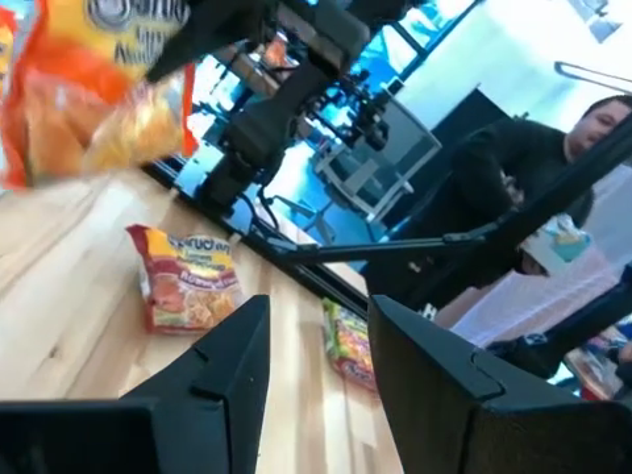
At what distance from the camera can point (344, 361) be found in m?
0.559

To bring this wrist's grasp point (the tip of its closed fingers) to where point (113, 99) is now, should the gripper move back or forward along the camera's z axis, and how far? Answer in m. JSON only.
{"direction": "forward", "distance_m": 0.106}

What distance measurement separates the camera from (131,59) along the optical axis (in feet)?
0.708

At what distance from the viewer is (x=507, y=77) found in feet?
13.083

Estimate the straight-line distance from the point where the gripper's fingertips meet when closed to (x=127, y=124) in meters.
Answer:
0.181

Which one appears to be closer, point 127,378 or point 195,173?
point 127,378

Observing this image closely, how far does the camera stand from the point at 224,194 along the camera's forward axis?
0.599m

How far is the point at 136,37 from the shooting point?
0.703ft

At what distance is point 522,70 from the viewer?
397.2 centimetres

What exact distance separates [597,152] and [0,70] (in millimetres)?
704

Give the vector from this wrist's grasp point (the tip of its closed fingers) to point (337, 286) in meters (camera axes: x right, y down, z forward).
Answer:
(0.035, 0.066, 0.643)

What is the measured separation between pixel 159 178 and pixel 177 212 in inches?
2.43

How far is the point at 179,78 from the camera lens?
10.35 inches

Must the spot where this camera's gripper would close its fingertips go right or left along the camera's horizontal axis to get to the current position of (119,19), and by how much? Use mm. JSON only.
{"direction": "left", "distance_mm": 99}

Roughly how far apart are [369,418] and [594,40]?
4.506 meters

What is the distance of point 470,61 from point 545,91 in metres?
0.711

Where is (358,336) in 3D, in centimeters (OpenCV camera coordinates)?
(6.0, 14.4, 62.2)

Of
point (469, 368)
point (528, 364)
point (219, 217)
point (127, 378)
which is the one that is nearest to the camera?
point (469, 368)

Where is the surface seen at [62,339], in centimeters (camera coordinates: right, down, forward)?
(-19.9, 8.0, 31.6)

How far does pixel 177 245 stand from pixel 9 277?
0.490 feet

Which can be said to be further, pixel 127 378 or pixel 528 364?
pixel 528 364

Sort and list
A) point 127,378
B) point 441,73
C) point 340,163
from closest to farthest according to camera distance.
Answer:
point 127,378
point 340,163
point 441,73

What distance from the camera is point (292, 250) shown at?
0.669 meters

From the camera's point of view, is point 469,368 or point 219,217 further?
point 219,217

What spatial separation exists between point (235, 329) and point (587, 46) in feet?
15.727

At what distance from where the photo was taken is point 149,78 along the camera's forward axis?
0.759ft

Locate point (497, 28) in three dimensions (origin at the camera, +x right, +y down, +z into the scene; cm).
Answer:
(160.3, -186.2, 394.0)
